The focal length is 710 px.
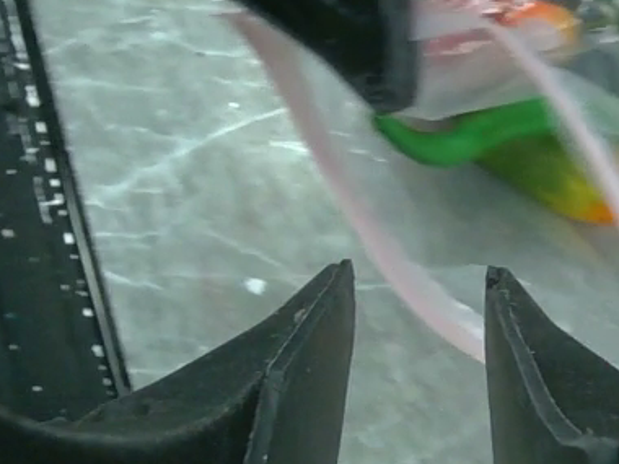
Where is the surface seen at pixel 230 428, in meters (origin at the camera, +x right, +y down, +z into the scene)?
(-0.007, 0.019, 0.073)

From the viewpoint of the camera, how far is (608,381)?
3.24 inches

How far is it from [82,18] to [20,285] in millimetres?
154

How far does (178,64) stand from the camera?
1.384 ft

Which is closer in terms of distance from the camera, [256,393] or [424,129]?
[256,393]

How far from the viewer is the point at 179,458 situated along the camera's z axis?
0.192ft

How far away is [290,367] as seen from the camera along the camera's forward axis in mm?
95

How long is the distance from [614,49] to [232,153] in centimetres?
21.4

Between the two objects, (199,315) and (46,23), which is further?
(46,23)

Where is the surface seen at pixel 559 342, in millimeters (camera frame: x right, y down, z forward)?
(35, 16, 97)

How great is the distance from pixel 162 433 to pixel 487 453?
0.340m

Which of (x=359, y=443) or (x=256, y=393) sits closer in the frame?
(x=256, y=393)

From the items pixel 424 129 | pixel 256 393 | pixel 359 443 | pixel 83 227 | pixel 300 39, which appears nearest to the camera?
pixel 256 393

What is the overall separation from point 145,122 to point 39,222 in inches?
2.96

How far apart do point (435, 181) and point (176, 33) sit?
0.173 m

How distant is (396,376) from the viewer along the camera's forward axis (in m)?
0.381

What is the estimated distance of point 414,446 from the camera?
1.224 ft

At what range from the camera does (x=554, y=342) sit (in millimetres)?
97

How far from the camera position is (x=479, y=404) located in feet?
1.238

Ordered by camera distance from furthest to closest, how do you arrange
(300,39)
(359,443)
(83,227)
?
(83,227) → (359,443) → (300,39)

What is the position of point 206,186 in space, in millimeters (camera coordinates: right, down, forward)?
(-55, -26, 406)

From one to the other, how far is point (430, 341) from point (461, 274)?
0.135 feet

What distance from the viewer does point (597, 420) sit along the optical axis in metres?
0.069
